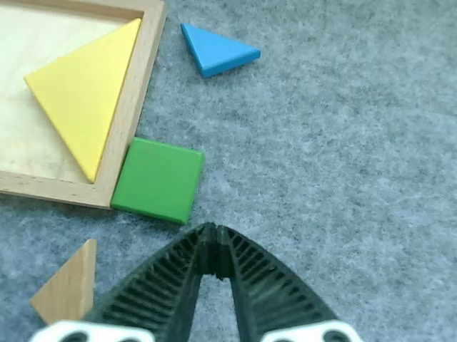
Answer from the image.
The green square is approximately 3.6 centimetres in width.
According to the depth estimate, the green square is 15.1 centimetres from the camera.
